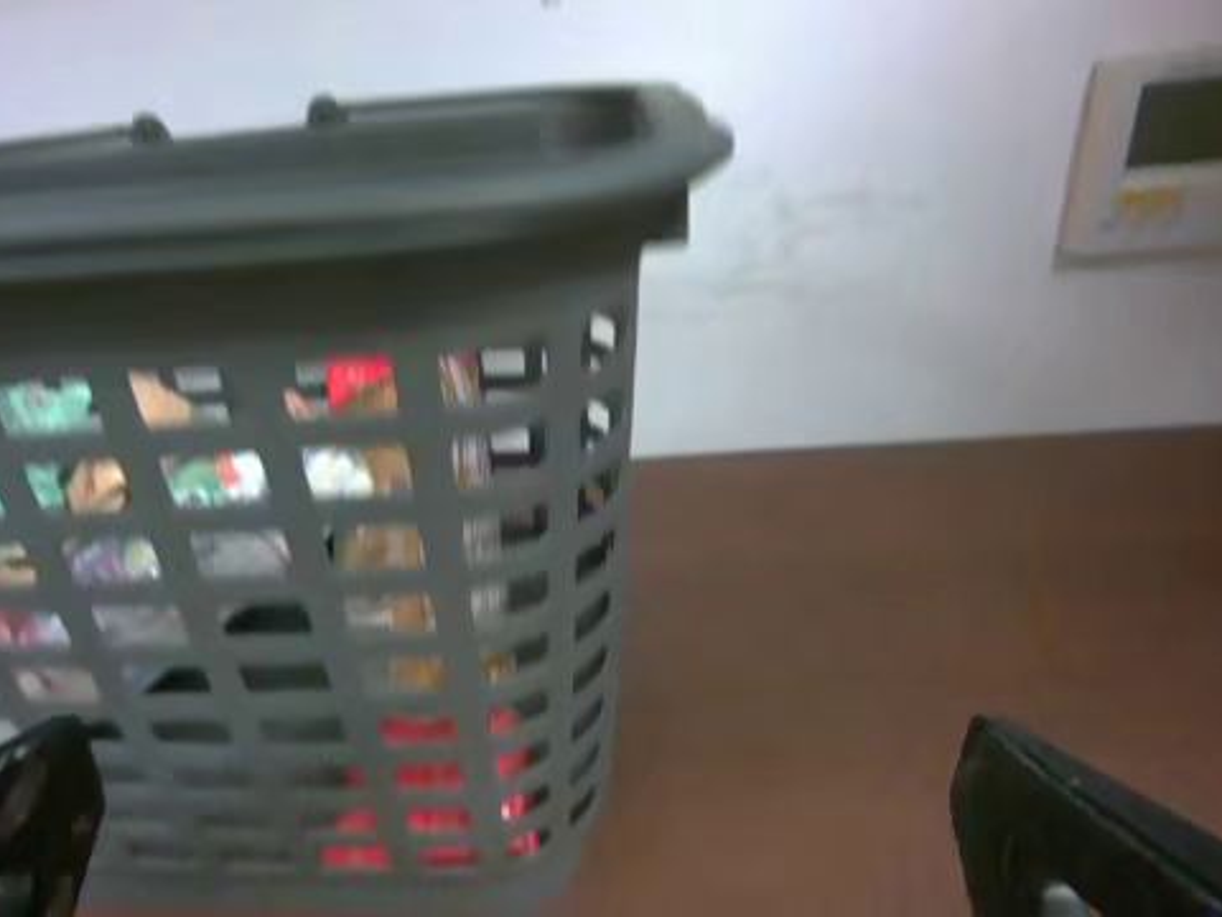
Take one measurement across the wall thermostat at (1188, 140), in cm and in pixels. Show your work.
Real span: about 12.8 cm
Endpoints: (1181, 55), (1197, 248)
Span in the image = sqrt((1197 - 1181)^2 + (248 - 55)^2) = 194 px
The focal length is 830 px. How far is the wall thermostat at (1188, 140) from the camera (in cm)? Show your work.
Distance from the camera = focal length * real span / span in the image = 830 * 12.8 / 194 = 54.8 cm
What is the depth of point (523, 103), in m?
0.41
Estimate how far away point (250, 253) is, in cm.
15.8
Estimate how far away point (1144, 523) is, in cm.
51.5
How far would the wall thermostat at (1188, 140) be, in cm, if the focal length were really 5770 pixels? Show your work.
Distance from the camera = focal length * real span / span in the image = 5770 * 12.8 / 194 = 380.7 cm
